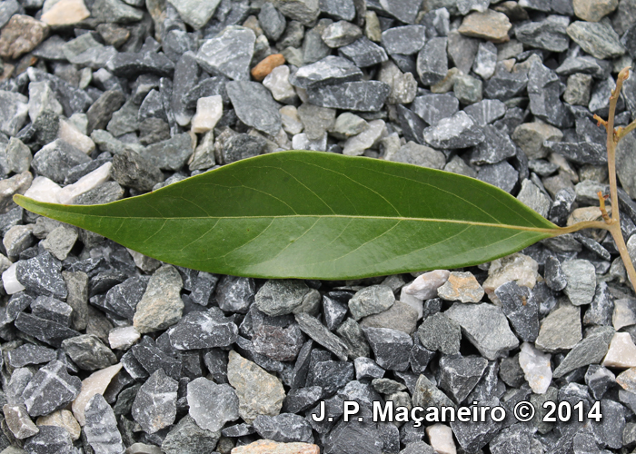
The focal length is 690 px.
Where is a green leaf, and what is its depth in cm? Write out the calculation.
Pixel: (314, 219)
Opposite edges: (19, 201), (555, 228)
Size in pixels = sqrt((555 - 19)^2 + (228 - 201)^2) = 537 px
Actual size: about 13.3 cm
Distance from the camera = focal length * actual size / size in pixels = 690 * 13.3 / 537 = 17.1 cm
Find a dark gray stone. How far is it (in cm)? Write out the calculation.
Pixel: (351, 95)
Opposite edges: (308, 96), (388, 94)
Size in pixels = sqrt((388 - 308)^2 + (96 - 94)^2) = 80 px
Actual size: about 2.3 cm
Distance from the camera = focal length * actual size / size in pixels = 690 * 2.3 / 80 = 19.8 cm
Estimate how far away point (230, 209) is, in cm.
17.1
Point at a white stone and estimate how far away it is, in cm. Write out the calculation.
Pixel: (93, 389)
Opposite edges: (73, 414), (120, 362)
Size in pixels = sqrt((120 - 73)^2 + (414 - 362)^2) = 70 px
Actual size: about 1.8 cm
Distance from the camera = focal length * actual size / size in pixels = 690 * 1.8 / 70 = 17.7 cm
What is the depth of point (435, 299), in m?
0.177
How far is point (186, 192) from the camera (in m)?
0.169
